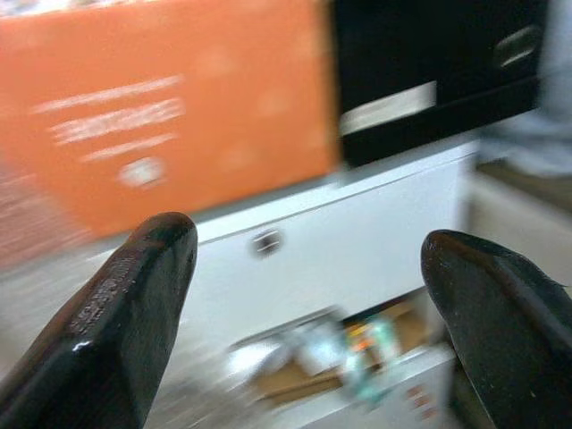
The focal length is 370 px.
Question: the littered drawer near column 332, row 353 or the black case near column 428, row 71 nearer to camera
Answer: Going with the black case.

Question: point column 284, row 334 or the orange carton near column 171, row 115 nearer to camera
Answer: Going with the orange carton near column 171, row 115.

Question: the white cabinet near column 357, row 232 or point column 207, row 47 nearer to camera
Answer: Going with point column 207, row 47.

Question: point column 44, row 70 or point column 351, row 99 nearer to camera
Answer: Going with point column 44, row 70.

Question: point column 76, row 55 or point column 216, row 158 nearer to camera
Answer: Going with point column 76, row 55.

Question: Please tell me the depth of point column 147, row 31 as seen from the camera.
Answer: About 22.5 cm.

